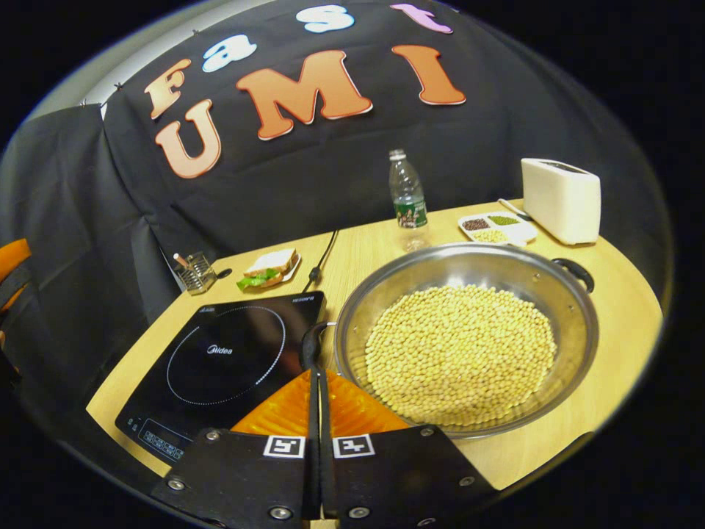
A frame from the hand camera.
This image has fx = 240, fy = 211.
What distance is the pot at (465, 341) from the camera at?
Roughly 22.5cm from the viewpoint.
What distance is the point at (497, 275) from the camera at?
Roughly 27.4cm from the viewpoint.
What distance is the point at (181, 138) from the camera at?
Roughly 55.1cm from the viewpoint.
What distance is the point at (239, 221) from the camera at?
Roughly 75.8cm from the viewpoint.
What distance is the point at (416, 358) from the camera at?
Roughly 22.3cm from the viewpoint.
